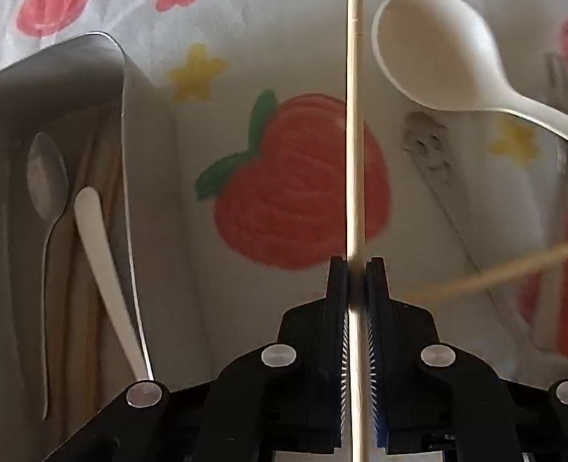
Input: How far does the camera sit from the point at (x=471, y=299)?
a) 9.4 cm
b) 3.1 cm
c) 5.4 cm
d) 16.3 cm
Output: d) 16.3 cm
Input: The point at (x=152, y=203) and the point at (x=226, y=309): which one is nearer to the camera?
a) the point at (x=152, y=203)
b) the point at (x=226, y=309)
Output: a) the point at (x=152, y=203)
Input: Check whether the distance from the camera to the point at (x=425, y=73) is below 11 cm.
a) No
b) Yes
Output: a) No
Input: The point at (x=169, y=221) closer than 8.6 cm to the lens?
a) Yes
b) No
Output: b) No
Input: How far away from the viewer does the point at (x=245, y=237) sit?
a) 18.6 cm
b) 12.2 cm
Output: a) 18.6 cm
